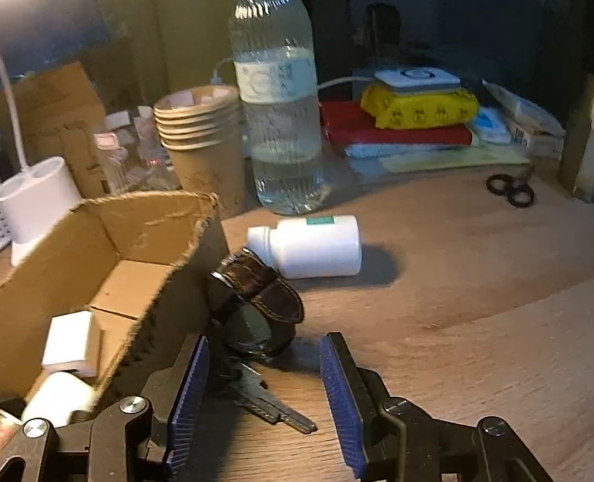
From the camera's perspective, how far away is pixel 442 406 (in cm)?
16.4

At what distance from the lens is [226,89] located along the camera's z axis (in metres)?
0.275

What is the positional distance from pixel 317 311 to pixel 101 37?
399mm

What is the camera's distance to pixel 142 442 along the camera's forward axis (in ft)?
0.209

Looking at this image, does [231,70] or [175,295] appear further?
[231,70]

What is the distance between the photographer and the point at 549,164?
1.197 feet

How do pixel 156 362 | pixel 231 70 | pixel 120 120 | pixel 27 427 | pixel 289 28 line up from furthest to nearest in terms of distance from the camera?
pixel 231 70 > pixel 120 120 > pixel 289 28 > pixel 156 362 > pixel 27 427

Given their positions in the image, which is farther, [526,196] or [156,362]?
[526,196]

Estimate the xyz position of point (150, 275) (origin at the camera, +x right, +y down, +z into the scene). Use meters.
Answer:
(-0.115, 0.027, 0.250)

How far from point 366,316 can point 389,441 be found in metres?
0.150

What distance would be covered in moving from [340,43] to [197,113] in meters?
0.300

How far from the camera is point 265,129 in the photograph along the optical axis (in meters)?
0.257

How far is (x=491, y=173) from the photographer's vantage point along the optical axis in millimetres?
349

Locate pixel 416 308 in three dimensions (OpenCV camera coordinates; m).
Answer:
(0.083, 0.046, 0.220)

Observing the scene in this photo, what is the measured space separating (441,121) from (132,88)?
37.4 centimetres

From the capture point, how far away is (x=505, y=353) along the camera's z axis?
0.184 m

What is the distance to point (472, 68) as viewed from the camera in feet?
1.660

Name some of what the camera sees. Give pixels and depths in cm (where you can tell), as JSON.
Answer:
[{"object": "box", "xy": [159, 288]}, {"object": "brown-strapped watch", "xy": [254, 304], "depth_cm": 16.1}, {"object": "water bottle", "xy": [277, 85]}, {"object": "white bottle", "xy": [311, 245], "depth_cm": 22.3}]
